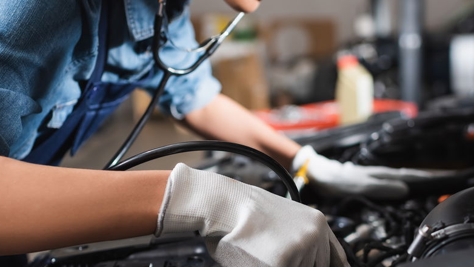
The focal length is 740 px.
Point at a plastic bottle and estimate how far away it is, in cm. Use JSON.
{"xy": [353, 90], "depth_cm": 202.6}
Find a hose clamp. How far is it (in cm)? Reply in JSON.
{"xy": [451, 234], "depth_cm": 65.1}
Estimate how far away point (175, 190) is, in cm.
71.6
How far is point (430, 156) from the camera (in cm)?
123.7
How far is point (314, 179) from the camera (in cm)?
107.5
